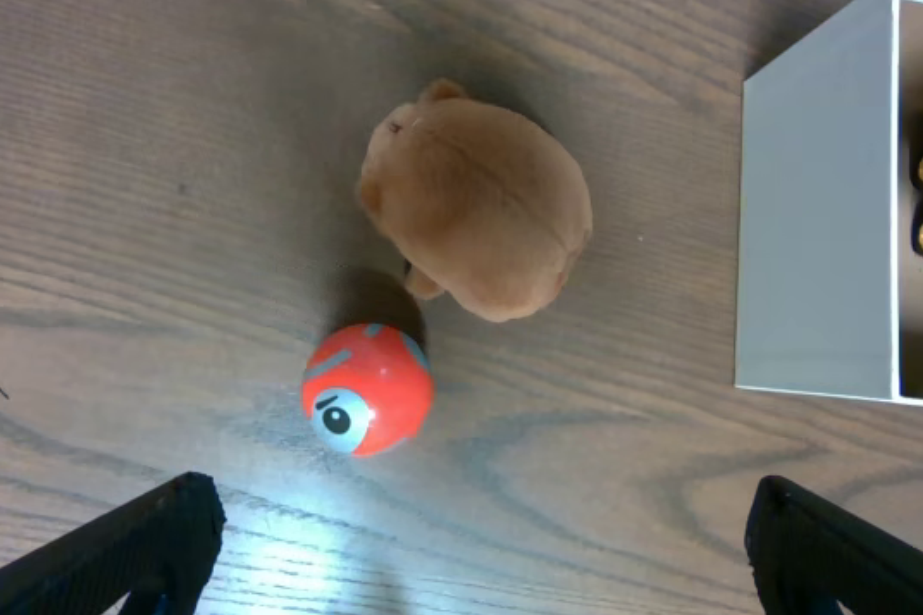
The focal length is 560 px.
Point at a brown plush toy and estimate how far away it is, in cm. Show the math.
Position in the image: (474, 186)
Edge pixels: (368, 155), (576, 259)
Size in the image = √((576 - 368)² + (259 - 155)²) = 233 px
True size ≈ 10.2 cm
Distance = focal length × true size / size in the image = 560 × 10.2 / 233 = 24.5 cm
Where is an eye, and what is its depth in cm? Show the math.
Position in the image: (340, 417)
Edge pixels: (313, 410), (367, 428)
Size in the image = √((367 - 313)² + (428 - 410)²) = 57 px
True size ≈ 2.4 cm
Distance = focal length × true size / size in the image = 560 × 2.4 / 57 = 23.6 cm
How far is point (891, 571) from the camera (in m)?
0.063
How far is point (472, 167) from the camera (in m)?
0.223
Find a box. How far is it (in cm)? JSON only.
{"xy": [868, 324], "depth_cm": 23.2}
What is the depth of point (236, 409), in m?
0.274
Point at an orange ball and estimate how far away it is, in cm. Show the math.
Position in the image: (365, 395)
Edge pixels: (309, 417), (424, 359)
Size in the image = √((424 - 309)² + (417 - 359)²) = 129 px
True size ≈ 5.4 cm
Distance = focal length × true size / size in the image = 560 × 5.4 / 129 = 23.4 cm
